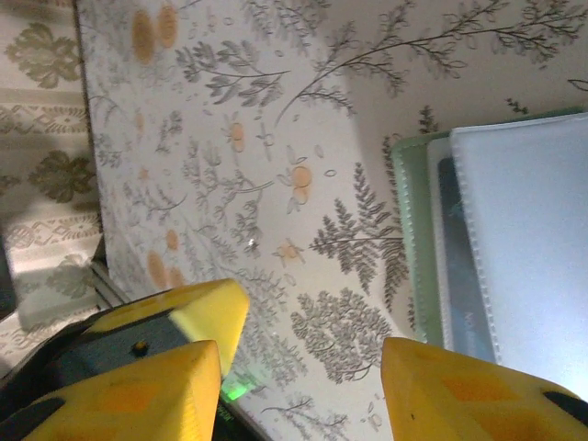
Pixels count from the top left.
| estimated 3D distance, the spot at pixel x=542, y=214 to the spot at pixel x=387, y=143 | 6.4 centimeters. |
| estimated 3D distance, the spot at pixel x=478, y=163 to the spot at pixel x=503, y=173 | 0.8 centimeters. |
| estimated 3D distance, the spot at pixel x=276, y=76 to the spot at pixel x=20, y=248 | 44.2 centimeters. |
